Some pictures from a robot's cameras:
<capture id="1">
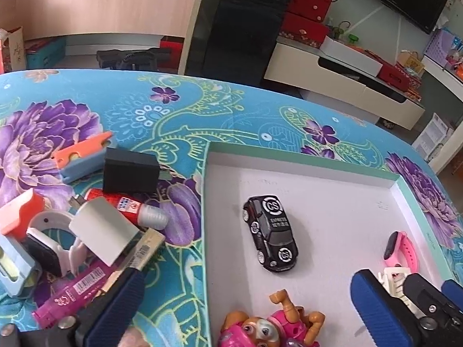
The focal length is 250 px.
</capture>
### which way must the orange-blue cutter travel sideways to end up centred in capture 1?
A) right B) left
A

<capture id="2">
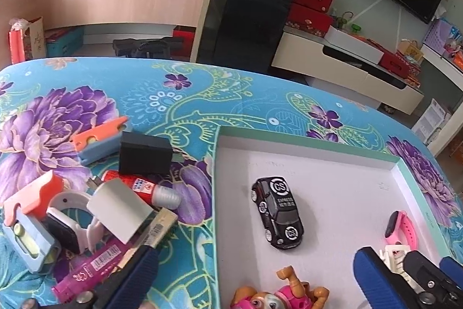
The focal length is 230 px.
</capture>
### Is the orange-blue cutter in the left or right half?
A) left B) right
A

